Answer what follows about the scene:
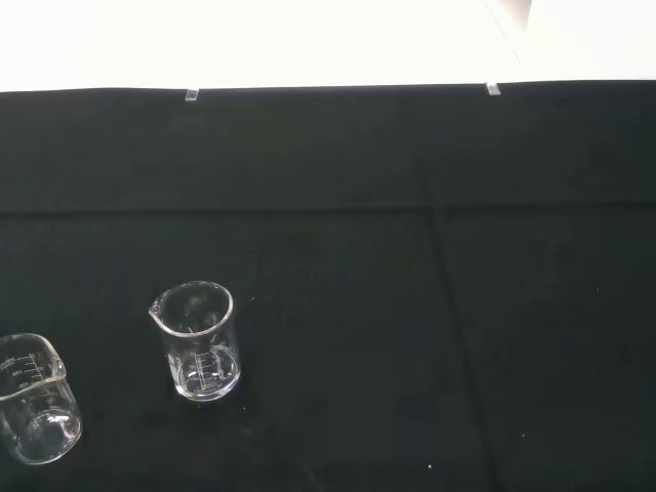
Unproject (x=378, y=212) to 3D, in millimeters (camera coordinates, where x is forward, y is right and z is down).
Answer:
(811, 62, -44)

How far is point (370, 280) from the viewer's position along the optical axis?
0.716 meters

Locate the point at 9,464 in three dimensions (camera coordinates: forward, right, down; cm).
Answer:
(54.1, -27.5, 18.8)

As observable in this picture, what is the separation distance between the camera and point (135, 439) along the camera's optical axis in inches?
22.10

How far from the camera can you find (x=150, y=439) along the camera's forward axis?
0.561 m

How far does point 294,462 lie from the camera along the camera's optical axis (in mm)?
544

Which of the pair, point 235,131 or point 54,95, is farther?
point 54,95

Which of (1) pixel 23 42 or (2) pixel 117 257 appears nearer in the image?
(2) pixel 117 257

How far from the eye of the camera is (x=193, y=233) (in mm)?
776

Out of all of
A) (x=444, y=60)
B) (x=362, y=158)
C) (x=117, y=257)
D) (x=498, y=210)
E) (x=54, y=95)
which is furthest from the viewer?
(x=444, y=60)

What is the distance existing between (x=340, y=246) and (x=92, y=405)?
0.326 meters

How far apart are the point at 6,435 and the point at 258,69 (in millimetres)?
772

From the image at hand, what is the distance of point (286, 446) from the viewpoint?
1.825 ft

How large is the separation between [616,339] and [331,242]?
0.331 m

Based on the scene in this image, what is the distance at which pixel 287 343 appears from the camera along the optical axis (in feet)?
2.112

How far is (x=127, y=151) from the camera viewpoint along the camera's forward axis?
915 mm

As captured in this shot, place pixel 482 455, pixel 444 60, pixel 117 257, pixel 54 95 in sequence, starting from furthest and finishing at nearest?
pixel 444 60, pixel 54 95, pixel 117 257, pixel 482 455

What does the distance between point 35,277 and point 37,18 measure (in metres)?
0.617

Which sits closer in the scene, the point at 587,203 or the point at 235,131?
the point at 587,203

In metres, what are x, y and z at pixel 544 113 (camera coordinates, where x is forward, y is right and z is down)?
(1.006, 0.341, -0.214)

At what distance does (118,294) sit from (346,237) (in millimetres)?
274

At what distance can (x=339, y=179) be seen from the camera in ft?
2.840

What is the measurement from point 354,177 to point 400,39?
0.409 meters
